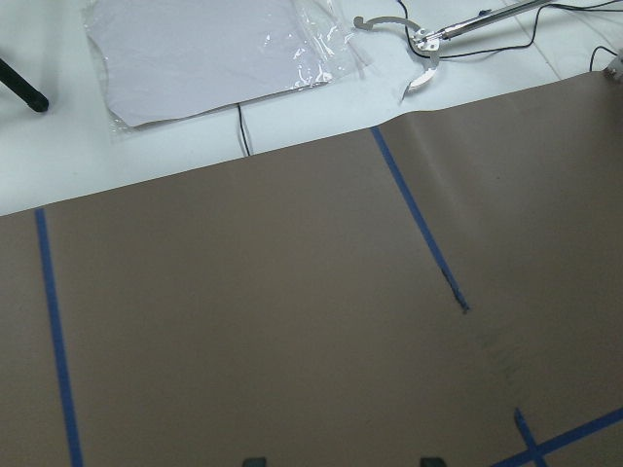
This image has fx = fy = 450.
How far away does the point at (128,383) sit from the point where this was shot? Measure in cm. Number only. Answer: 43.3
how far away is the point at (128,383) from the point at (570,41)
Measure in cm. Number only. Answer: 90.3
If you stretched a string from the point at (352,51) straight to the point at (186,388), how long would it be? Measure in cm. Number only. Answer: 60.0
